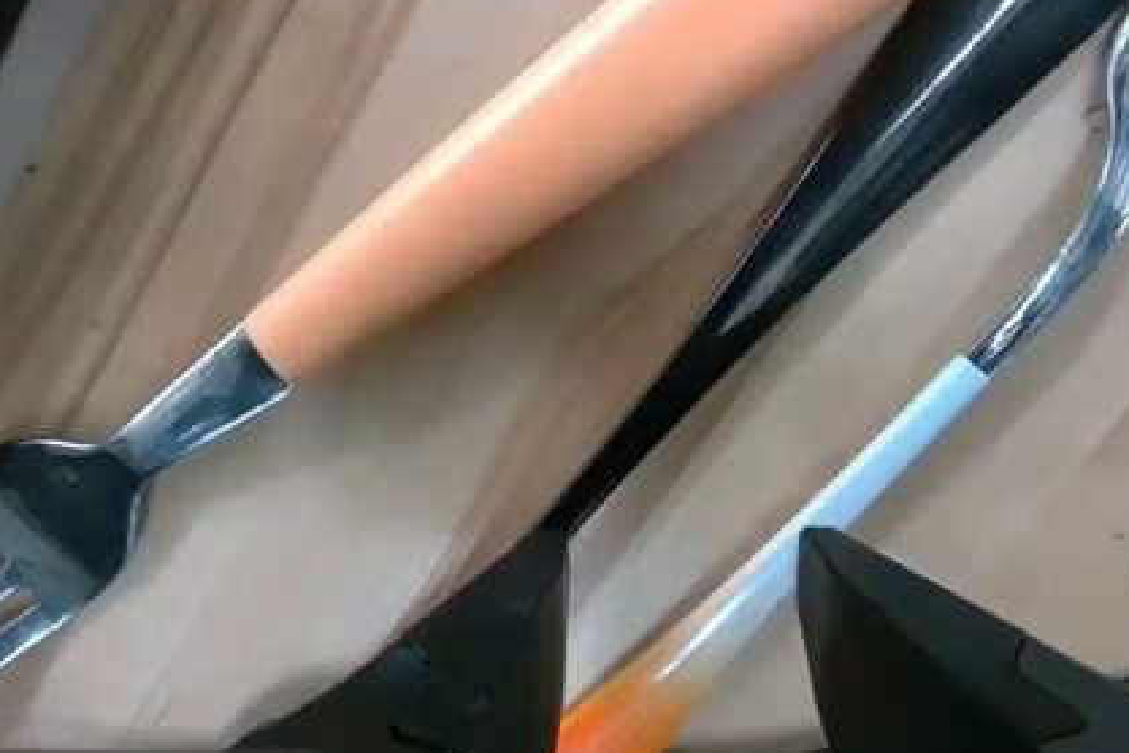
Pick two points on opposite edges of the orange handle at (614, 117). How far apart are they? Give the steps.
Physical span ≈ 1.5 cm
Opposite edges: (563, 38), (644, 163)
Span in pixels = √((644 - 563)² + (163 - 38)²) = 149 px
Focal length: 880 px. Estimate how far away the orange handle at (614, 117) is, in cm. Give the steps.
Depth = focal length × physical span / span in pixels = 880 × 1.5 / 149 = 8.9 cm
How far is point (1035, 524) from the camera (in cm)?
11.4
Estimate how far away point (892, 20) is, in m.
0.097
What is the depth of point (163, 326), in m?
0.106
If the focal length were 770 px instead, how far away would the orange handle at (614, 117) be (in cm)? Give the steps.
Depth = focal length × physical span / span in pixels = 770 × 1.5 / 149 = 7.8 cm
